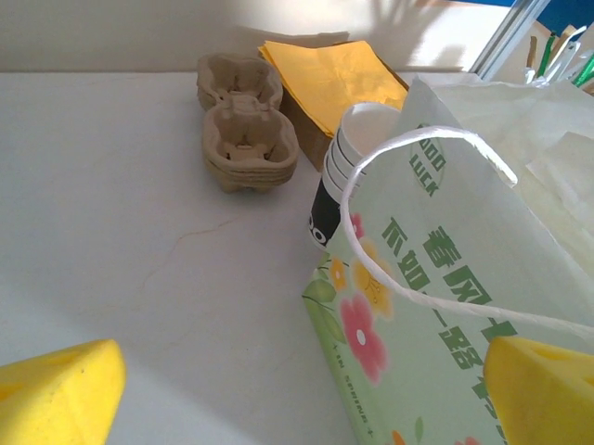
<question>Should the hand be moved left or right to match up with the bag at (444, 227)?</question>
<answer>right</answer>
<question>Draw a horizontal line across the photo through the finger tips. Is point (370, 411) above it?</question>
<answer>no</answer>
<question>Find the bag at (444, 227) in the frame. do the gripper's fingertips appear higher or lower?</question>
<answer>lower</answer>
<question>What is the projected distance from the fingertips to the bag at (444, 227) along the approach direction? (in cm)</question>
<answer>approximately 8.8 centimetres</answer>
